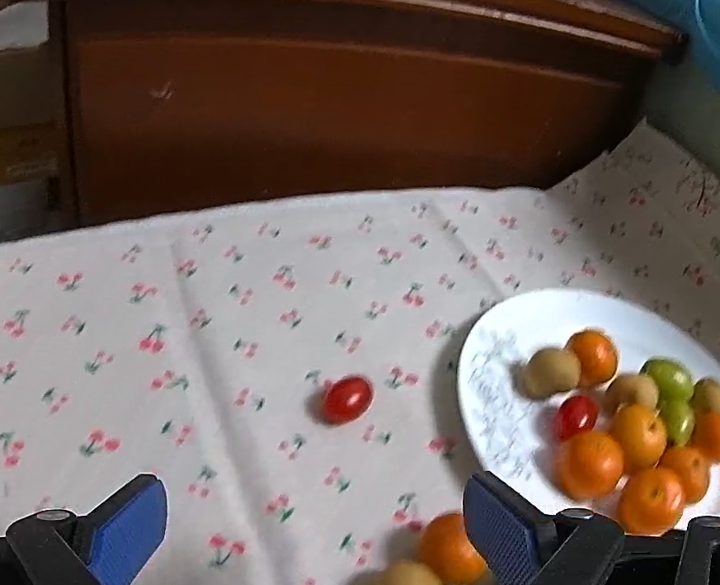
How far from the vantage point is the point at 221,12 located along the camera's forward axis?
0.347m

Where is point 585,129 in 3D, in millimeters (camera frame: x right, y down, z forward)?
(191, -138, 484)

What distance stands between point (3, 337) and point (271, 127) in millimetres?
228

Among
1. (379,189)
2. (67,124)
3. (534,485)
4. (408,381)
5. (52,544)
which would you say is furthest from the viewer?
(379,189)

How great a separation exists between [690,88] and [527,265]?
0.717 feet

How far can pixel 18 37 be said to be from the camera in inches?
19.94

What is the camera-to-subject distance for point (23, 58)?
1.422ft

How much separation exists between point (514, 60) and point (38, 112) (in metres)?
0.398

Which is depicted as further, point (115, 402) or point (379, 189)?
point (379, 189)

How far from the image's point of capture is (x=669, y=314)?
414mm

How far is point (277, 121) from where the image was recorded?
414 millimetres

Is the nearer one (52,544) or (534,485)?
(52,544)

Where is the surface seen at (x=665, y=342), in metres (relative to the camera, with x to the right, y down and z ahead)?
(0.202, 0.030, 0.371)

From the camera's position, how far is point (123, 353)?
0.957 feet

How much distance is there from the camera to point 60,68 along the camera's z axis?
1.133ft

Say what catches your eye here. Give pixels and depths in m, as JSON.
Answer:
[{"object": "dark wooden cabinet", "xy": [332, 80], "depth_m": 0.403}, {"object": "cherry tomato", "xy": [346, 399], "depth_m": 0.282}]

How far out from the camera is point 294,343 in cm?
32.0

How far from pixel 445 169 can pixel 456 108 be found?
5.5 centimetres
